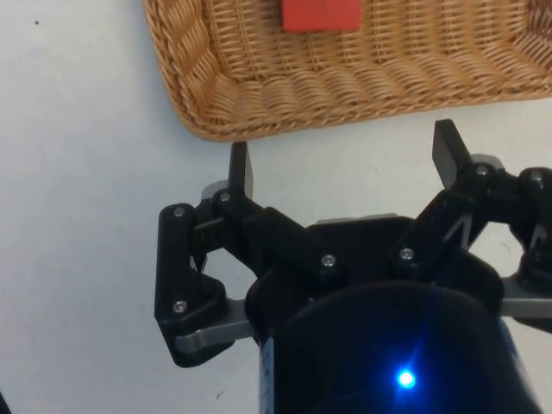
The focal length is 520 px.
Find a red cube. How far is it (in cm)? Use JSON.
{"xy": [304, 15], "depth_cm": 33.9}
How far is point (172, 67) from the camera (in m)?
0.356
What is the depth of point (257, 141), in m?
0.449
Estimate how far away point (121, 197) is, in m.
0.471
